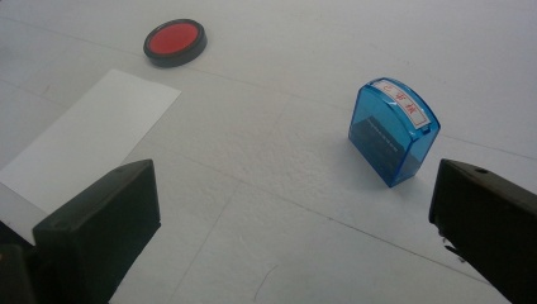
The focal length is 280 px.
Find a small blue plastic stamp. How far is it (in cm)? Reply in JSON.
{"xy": [394, 129], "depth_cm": 15.3}
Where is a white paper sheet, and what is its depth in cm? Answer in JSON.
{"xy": [82, 147], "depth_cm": 24.9}
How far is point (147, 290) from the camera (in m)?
0.17
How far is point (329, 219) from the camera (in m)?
0.18
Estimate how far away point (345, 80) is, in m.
0.24
